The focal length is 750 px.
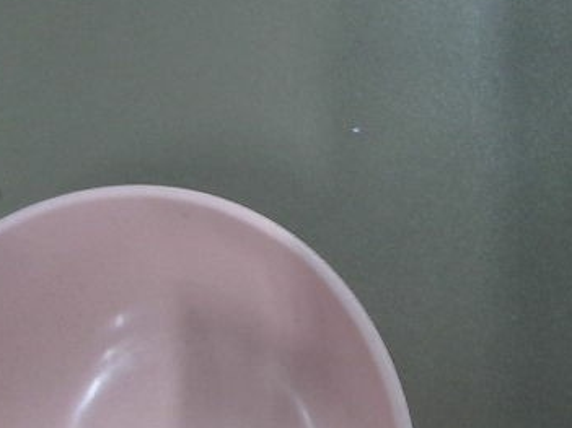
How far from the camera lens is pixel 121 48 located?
0.261 m

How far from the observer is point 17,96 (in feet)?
0.873

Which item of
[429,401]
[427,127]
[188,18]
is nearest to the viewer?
[429,401]

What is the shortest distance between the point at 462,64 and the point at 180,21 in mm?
97

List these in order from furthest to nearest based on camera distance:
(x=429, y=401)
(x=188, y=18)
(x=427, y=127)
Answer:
(x=188, y=18) → (x=427, y=127) → (x=429, y=401)

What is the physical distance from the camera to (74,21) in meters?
0.269

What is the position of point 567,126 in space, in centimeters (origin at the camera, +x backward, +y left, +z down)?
(-21.4, -8.3, -2.6)

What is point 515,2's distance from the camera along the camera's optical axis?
22.9 cm

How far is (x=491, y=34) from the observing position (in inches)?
8.98

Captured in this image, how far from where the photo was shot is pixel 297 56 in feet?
0.798

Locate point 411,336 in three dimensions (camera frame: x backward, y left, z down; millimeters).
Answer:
(-209, -35, 34)

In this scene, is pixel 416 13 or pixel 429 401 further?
pixel 416 13

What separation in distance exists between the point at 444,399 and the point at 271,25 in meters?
0.131

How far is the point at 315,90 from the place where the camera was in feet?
0.781

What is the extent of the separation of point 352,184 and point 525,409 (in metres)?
0.081

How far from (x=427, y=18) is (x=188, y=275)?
111 millimetres

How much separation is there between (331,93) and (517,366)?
0.100 meters

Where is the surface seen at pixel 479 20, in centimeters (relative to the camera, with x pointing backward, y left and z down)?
(-23.0, -6.1, -6.1)

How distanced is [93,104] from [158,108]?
0.023 m

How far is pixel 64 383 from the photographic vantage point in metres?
0.219

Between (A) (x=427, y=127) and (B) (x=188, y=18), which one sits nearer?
(A) (x=427, y=127)

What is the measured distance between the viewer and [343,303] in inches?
6.70

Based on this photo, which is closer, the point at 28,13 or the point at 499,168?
the point at 499,168
